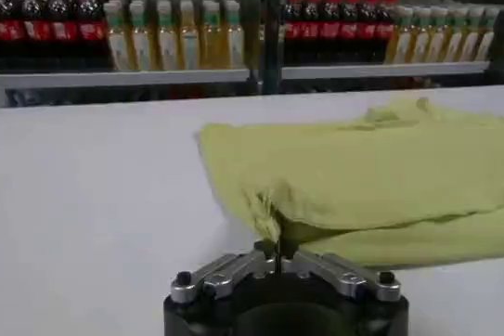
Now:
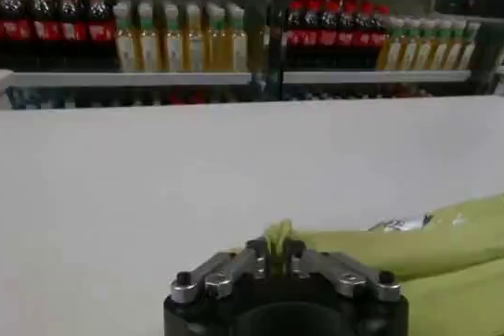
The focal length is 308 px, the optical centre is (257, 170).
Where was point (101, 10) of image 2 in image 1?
[91, 8]
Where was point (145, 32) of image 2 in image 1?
[137, 30]
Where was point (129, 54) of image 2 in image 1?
[122, 52]
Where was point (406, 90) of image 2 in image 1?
[417, 84]
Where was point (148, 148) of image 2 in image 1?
[105, 148]
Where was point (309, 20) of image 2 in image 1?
[310, 12]
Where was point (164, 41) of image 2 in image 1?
[158, 38]
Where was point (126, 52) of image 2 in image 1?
[119, 51]
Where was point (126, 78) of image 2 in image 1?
[120, 77]
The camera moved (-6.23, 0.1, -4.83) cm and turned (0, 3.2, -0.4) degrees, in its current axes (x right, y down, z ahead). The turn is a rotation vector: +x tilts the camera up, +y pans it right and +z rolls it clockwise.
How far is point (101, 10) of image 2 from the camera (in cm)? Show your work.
Match in image 1: (91, 8)
Lens distortion: small
Corrected for the turn = (91, 8) rotated by (0, -3.2, 0.4) degrees = (69, 1)
Shift in x = 69 - 101 = -32 px
Pixels from centre = 69 - 257 = -188 px
Depth = (focal length * move right - pixels from centre * move ahead) / shift = (308 * (-6.23) - (-188) * (-4.83)) / (-32) = (-1918.84 - 908.04) / (-32) = -2826.88 / (-32) = 88.3 cm
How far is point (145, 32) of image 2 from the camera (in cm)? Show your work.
Match in image 1: (137, 30)
Lens distortion: small
Corrected for the turn = (137, 30) rotated by (0, -3.2, 0.4) degrees = (118, 26)
Shift in x = 118 - 145 = -27 px
Pixels from centre = 118 - 257 = -139 px
Depth = (focal length * move right - pixels from centre * move ahead) / shift = (308 * (-6.23) - (-139) * (-4.83)) / (-27) = (-1918.84 - 671.37) / (-27) = -2590.21 / (-27) = 95.9 cm
